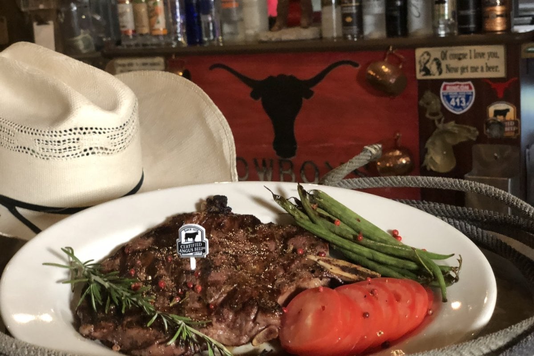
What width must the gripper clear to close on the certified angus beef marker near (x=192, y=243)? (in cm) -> 2.5 centimeters.
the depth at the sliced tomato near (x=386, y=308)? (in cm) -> 62.6 centimeters.
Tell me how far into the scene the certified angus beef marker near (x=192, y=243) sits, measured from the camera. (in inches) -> 26.6 inches.
